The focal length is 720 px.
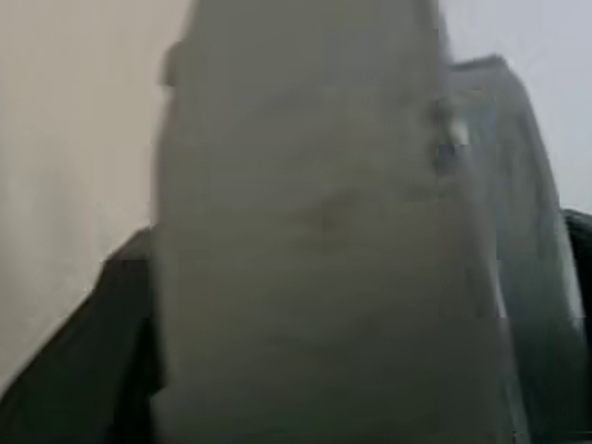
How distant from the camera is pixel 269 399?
0.201ft

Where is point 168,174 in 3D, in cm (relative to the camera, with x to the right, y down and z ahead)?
(-1.2, -0.5, 6.8)

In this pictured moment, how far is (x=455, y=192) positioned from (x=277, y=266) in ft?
0.055

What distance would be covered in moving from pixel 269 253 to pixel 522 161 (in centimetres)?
2.7

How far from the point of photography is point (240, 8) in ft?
0.250

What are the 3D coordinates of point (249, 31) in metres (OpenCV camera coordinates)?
(-0.005, -0.020, 0.073)

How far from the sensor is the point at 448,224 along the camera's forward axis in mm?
60

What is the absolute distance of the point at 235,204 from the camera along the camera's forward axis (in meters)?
0.064

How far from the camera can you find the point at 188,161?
0.067 meters

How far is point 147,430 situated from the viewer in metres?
0.067

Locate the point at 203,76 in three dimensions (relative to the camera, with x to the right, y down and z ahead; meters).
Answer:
(-0.009, -0.015, 0.072)

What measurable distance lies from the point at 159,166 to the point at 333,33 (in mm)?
22

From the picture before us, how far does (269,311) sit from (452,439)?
0.018 m

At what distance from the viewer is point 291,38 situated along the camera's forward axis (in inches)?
2.82

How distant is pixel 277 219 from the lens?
0.063 meters

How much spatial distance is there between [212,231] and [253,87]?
15 millimetres

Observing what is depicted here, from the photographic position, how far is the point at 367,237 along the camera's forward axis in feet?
0.200

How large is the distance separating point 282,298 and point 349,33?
28mm
